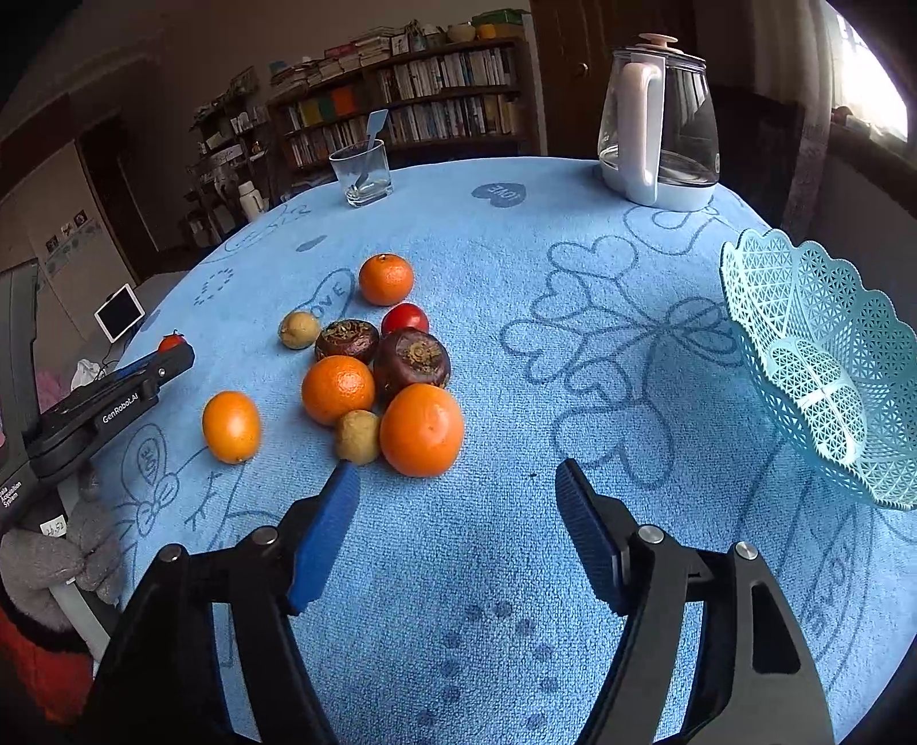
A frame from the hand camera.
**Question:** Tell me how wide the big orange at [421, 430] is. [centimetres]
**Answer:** About 3.7 centimetres across.

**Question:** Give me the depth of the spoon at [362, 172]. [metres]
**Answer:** About 0.378 metres from the camera.

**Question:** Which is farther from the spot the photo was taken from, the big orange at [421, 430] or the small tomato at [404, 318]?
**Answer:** The small tomato sits farther back.

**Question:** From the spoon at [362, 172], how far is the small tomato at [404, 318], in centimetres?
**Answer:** The distance is about 29.2 centimetres.

